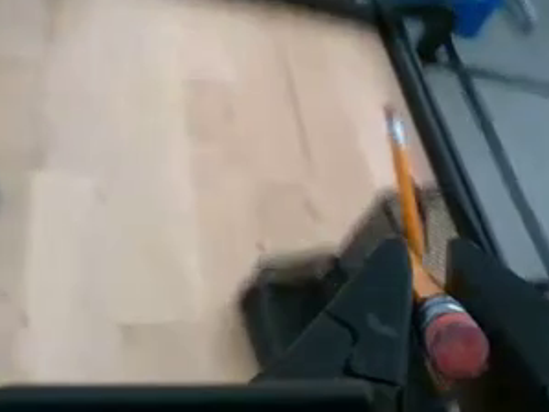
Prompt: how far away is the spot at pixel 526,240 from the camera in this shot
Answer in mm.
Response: 1806mm

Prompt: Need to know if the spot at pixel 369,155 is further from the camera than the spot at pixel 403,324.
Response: yes

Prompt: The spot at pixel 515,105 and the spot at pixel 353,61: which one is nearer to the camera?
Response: the spot at pixel 353,61

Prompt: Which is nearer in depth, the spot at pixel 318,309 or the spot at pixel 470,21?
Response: the spot at pixel 318,309

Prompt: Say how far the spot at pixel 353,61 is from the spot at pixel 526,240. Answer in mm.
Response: 1479mm

